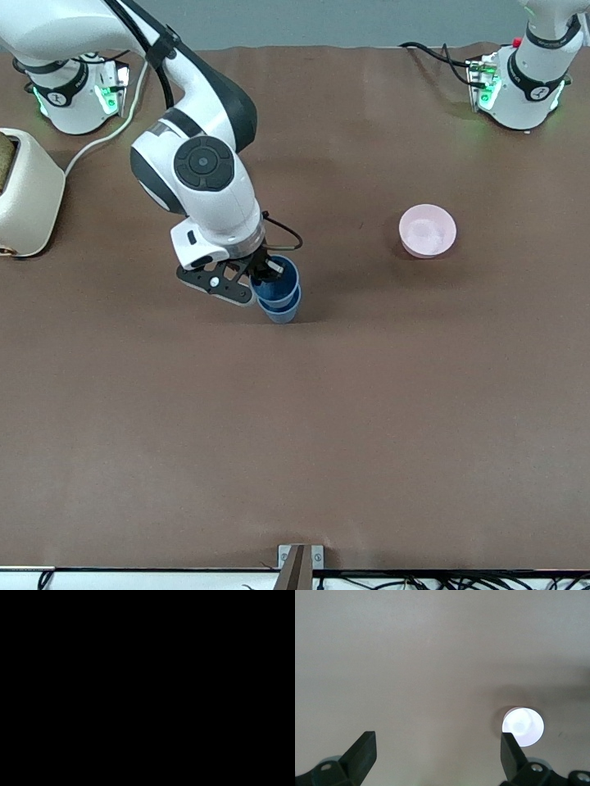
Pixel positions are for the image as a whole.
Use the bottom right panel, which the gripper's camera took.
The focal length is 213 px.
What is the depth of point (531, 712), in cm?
62.2
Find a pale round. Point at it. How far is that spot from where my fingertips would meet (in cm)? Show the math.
Where the fingertips would meet: at (438, 745), depth ≈ 16.4 cm
Pale round: at (524, 726), depth ≈ 64.1 cm
Forward = object depth - fingertip depth = 64.1 - 16.4 = 47.7 cm
Right of the fingertips ≈ 23.0 cm
Down from the fingertips ≈ 12.4 cm
Total distance = √(forward² + right² + down²) = √(47.7² + 23.0² + 12.4²) = 54.4 cm
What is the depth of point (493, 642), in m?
0.619
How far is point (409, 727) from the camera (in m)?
0.672
